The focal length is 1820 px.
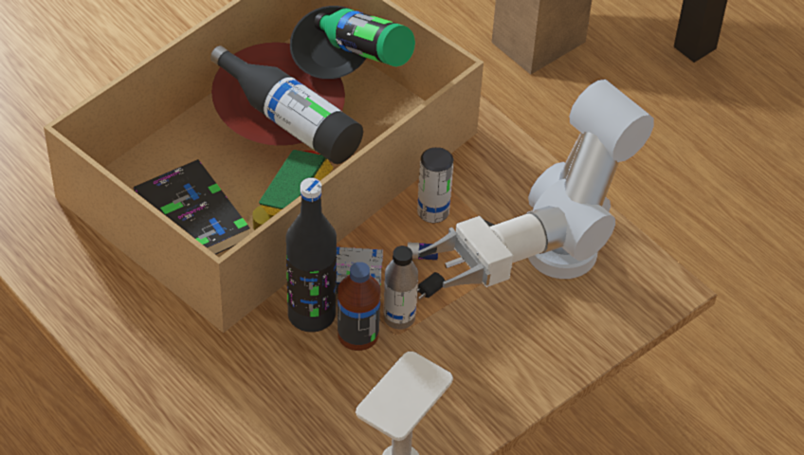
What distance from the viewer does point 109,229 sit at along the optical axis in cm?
292.1

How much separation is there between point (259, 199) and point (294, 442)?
0.481 m

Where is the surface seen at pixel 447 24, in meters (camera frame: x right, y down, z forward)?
(0.111, -0.503, 4.502)

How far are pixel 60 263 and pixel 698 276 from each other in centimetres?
162.3

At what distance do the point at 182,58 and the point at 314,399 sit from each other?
657 mm

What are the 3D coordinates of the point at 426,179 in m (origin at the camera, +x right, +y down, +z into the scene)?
(0.039, -0.077, 2.917)

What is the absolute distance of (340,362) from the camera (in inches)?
110.48

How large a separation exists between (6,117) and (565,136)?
156.4cm

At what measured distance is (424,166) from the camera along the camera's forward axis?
2.900 meters

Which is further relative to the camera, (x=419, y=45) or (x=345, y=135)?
(x=419, y=45)

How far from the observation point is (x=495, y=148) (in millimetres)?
3110

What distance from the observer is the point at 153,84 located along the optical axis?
3.022 m

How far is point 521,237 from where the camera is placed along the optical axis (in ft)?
8.963

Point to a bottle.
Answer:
(368,36)

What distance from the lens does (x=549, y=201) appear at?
2.782 m

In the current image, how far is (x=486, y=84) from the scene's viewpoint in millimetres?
4370

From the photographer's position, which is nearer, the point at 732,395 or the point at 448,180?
the point at 448,180

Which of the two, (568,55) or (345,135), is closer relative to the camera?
(345,135)
